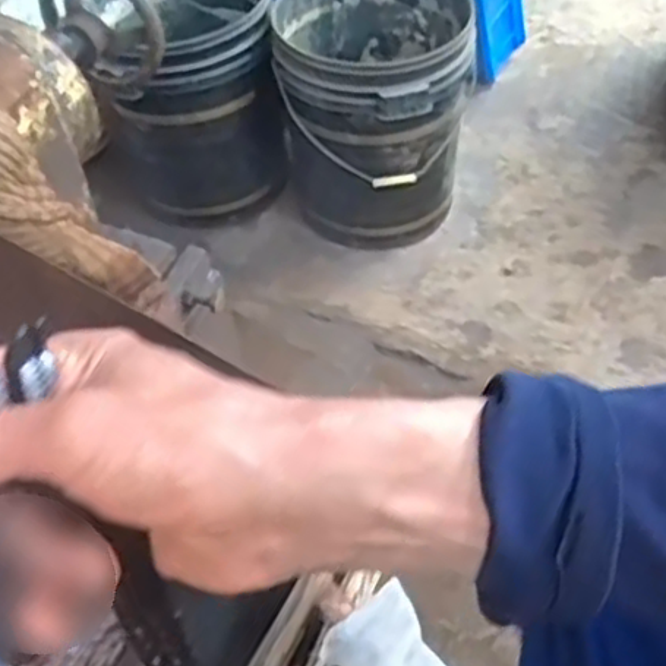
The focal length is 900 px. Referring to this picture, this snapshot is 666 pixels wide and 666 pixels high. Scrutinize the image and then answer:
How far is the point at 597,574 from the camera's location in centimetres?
26.5

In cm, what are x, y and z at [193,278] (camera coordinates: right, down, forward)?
(-11.4, -4.4, 73.2)

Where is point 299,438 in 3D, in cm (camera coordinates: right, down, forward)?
(-1.0, 3.0, 25.6)

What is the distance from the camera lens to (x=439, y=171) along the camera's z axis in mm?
1764

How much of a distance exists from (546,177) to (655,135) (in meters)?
0.302

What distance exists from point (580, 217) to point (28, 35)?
1425 mm

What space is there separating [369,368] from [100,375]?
1321 mm

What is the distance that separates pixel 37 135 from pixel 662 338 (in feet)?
4.215

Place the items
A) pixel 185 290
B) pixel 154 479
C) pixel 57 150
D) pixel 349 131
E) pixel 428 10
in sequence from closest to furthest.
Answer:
pixel 154 479, pixel 57 150, pixel 185 290, pixel 349 131, pixel 428 10

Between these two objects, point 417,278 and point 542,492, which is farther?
point 417,278

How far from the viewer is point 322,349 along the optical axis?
162.4cm

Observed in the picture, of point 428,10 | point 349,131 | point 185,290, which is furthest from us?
point 428,10

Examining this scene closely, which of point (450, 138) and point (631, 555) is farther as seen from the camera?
point (450, 138)

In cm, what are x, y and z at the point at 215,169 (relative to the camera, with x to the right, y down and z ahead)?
(-23.4, -32.7, 178.7)

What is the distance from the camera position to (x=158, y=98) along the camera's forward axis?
164.5 cm

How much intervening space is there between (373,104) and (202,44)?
35.2 centimetres

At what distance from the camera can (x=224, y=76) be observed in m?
1.676

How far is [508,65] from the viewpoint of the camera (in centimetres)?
219.5

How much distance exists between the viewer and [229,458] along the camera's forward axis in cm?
25.0

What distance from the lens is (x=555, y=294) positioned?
5.605 ft

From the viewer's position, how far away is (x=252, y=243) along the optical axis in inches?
71.05

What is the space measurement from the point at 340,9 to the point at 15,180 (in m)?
1.377
